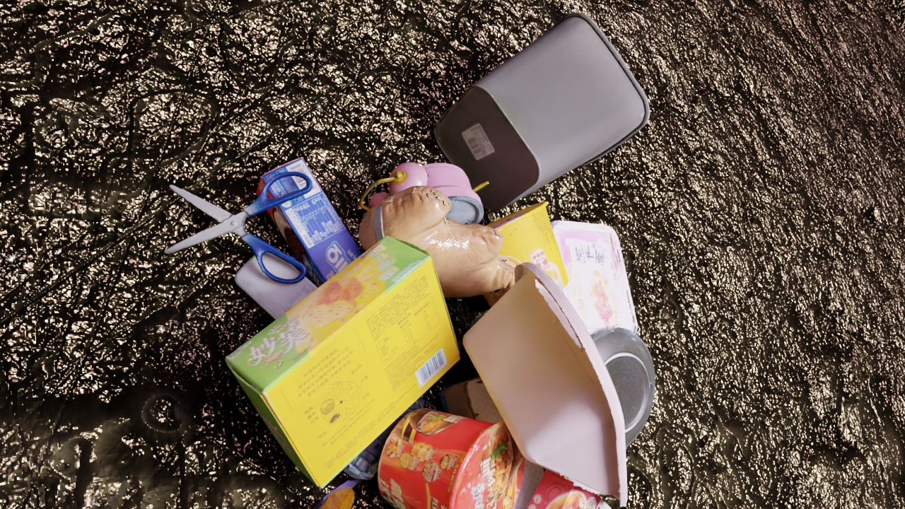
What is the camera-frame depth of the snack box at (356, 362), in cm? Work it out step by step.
Edges: (267, 426), (442, 292)
Real span across the line of sight: about 22.2 cm
Span in pixels = sqrt((442 - 267)^2 + (426 - 292)^2) = 220 px
Focal length: about 650 px
Depth = focal length * real span / span in pixels = 650 * 22.2 / 220 = 65.6 cm
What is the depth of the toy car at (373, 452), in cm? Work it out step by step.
Edges: (348, 475), (424, 403)
Real span across the line of sight: about 11.6 cm
Span in pixels = sqrt((424 - 348)^2 + (475 - 403)^2) = 105 px
Depth = focal length * real span / span in pixels = 650 * 11.6 / 105 = 71.8 cm
